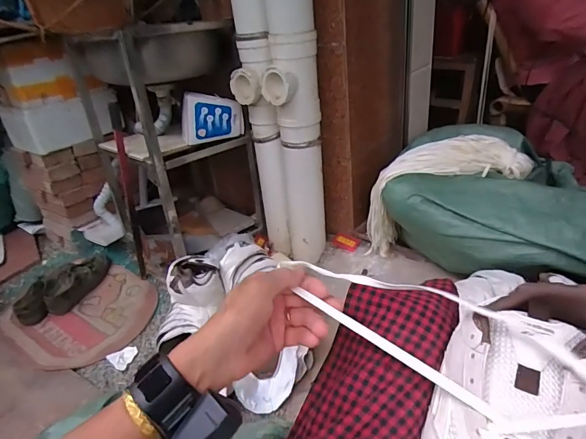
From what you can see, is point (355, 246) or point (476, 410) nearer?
point (476, 410)

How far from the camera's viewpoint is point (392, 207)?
0.956 m

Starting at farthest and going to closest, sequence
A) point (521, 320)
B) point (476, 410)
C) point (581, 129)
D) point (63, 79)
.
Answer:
point (63, 79) > point (581, 129) > point (521, 320) > point (476, 410)

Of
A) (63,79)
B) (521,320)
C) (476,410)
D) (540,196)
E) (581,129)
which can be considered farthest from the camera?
(63,79)

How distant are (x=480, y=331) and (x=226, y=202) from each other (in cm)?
130.8

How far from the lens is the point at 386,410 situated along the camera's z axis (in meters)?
0.332

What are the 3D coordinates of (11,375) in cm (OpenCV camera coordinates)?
(-75.0, 41.6, 104.7)

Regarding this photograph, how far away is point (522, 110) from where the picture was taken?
3.903 feet

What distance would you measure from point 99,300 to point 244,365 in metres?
1.125

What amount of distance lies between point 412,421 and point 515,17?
46.14 inches

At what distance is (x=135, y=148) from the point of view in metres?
1.248

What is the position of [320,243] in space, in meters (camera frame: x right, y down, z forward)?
(0.083, 0.073, 1.200)

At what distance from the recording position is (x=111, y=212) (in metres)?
1.411

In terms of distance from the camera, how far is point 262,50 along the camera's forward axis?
1.012m

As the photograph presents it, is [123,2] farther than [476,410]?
Yes

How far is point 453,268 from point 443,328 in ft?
2.291

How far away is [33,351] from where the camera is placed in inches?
42.32

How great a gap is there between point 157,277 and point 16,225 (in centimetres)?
78.9

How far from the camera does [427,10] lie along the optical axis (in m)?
1.235

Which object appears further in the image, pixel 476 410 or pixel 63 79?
pixel 63 79

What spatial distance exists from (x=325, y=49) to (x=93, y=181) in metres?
1.046

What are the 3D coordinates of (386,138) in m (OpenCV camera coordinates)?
(0.278, -0.241, 1.170)

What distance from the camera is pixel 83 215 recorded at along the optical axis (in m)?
1.476
